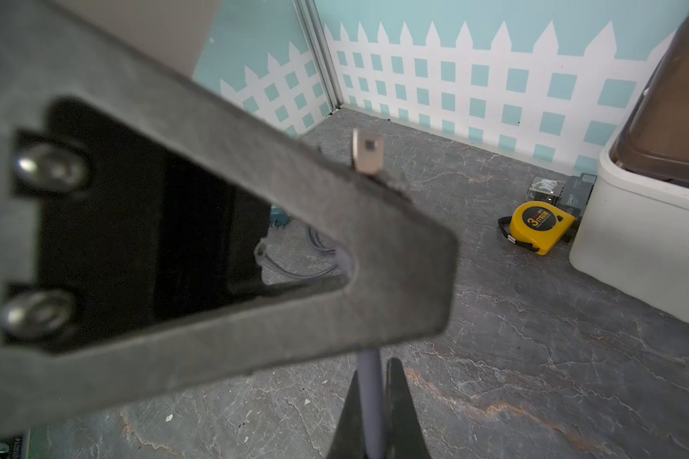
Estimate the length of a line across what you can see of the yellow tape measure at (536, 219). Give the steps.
Physical size ≈ 6.1 cm
Opposite edges: (523, 246), (545, 202)
Size in the image = sqrt((545 - 523)^2 + (246 - 202)^2) = 49 px
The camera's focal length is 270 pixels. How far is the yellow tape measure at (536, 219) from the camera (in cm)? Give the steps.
Distance = focal length * physical size / size in the image = 270 * 6.1 / 49 = 33.6 cm
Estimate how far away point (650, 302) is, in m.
0.250
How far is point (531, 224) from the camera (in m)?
0.315
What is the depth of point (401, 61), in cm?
52.6
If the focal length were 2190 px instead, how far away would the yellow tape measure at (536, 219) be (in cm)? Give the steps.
Distance = focal length * physical size / size in the image = 2190 * 6.1 / 49 = 272.6 cm
